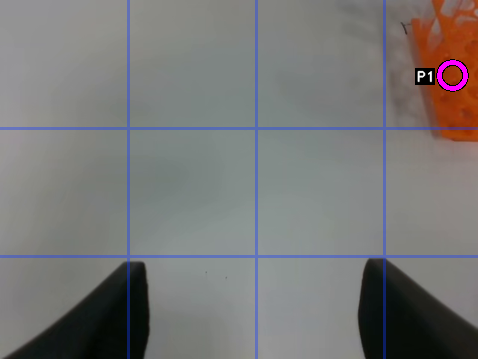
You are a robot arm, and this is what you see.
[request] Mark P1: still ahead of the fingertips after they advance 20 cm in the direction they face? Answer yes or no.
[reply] yes
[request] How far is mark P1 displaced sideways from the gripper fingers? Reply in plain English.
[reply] The left-right offset of mark P1 with respect to the end effector is 20.5 cm right.
